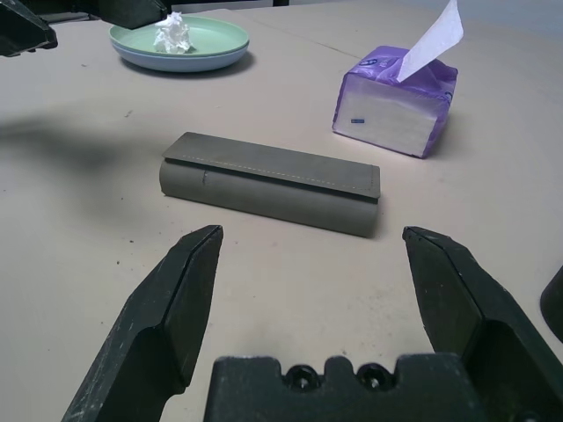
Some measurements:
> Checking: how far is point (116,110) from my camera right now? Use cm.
Around 34.6 centimeters.
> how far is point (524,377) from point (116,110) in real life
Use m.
It's about 0.375 meters.
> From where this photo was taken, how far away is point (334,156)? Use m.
0.315 meters or so.
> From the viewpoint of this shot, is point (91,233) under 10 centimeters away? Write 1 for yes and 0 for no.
0
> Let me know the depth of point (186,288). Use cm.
Roughly 9.0 centimeters from the viewpoint.
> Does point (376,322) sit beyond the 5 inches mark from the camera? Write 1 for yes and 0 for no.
1
